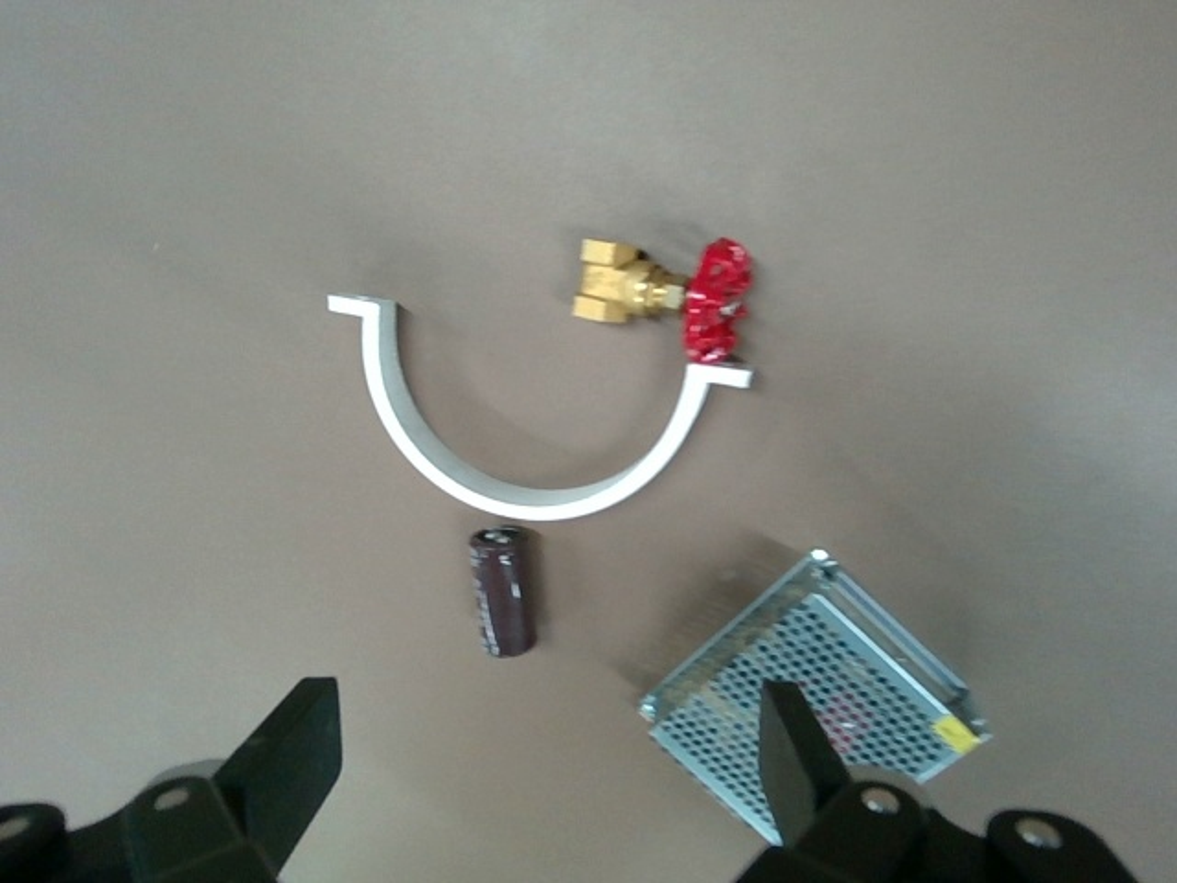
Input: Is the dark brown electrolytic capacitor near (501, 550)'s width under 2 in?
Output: Yep.
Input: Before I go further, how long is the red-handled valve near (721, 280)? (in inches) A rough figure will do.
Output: Measured along its longest side, the red-handled valve near (721, 280) is about 2 in.
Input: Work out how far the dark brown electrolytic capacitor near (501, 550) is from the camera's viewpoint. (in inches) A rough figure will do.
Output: The dark brown electrolytic capacitor near (501, 550) is at a depth of 14 in.
